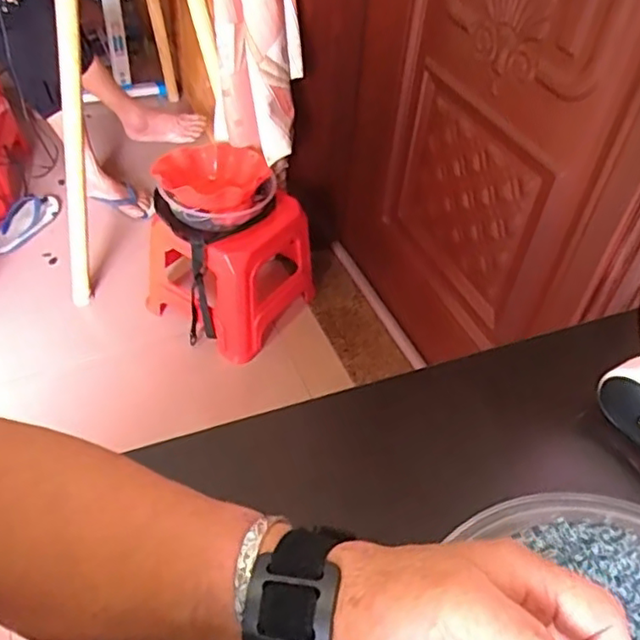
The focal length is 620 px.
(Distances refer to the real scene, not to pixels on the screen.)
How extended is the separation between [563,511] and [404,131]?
103.0 centimetres

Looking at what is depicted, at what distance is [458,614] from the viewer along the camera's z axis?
8.62 inches

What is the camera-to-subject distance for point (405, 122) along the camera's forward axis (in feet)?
4.06

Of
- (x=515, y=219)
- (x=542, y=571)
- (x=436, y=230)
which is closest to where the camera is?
(x=542, y=571)

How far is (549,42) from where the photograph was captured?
0.80 metres

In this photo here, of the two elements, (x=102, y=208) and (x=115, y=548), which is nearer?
(x=115, y=548)

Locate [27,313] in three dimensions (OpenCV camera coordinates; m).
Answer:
(-0.697, -0.019, 1.503)

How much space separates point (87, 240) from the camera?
66.07 inches

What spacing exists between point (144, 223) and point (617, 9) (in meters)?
1.30

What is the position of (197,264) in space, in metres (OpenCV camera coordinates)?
(-0.255, -0.118, 1.287)

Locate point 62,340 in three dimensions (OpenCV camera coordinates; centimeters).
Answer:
(-60.9, 4.5, 149.1)

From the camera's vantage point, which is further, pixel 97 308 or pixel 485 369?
pixel 97 308

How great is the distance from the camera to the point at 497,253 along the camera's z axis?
3.433ft

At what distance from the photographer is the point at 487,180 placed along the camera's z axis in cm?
101.7

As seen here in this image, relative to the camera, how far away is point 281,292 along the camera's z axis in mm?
1429

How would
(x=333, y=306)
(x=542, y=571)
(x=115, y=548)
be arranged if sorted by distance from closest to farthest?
(x=542, y=571), (x=115, y=548), (x=333, y=306)

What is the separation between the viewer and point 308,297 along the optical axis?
1529 millimetres

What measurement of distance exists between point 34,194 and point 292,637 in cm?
173.4

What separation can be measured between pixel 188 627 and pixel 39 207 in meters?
1.68

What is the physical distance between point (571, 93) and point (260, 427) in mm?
656

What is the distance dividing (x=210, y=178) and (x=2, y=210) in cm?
68.5

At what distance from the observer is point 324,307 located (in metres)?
1.55

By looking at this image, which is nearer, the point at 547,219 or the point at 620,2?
the point at 620,2
